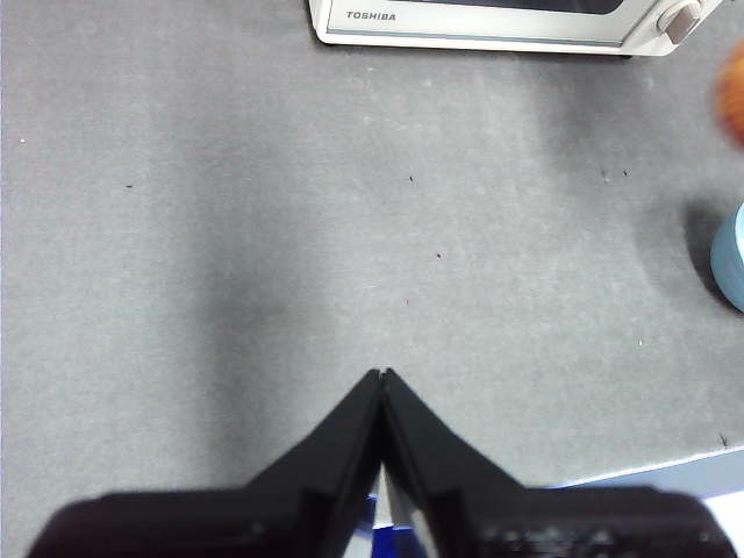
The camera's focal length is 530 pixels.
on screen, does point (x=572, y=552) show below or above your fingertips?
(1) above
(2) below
2

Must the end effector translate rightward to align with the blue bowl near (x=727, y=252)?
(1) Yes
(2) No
1

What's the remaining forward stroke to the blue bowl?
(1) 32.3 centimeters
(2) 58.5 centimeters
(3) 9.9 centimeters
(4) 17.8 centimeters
1

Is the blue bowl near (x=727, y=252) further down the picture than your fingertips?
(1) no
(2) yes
1

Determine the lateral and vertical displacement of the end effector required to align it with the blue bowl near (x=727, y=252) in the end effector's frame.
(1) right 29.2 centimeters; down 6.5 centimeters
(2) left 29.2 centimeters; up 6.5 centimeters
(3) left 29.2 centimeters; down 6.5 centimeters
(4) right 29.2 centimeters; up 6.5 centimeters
1

